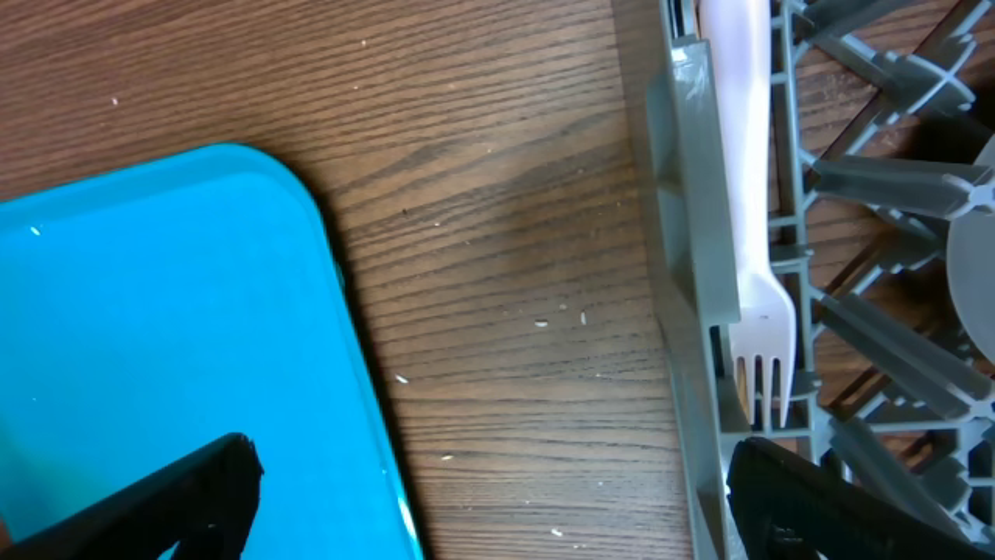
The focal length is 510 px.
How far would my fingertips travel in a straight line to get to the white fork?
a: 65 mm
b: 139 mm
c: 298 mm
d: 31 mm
b: 139 mm
